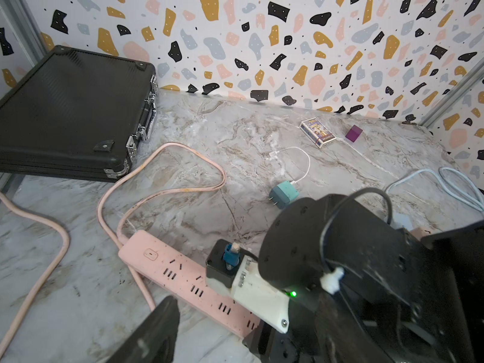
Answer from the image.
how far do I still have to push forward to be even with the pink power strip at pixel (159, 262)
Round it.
13 cm or so.
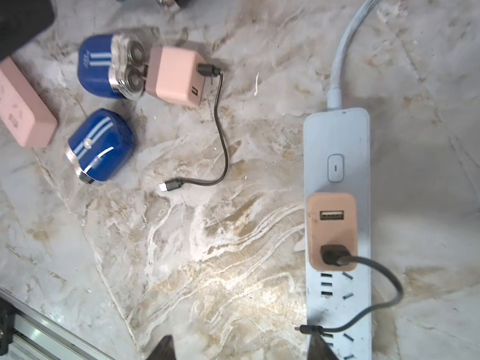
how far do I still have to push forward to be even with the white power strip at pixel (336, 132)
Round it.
11 cm or so.
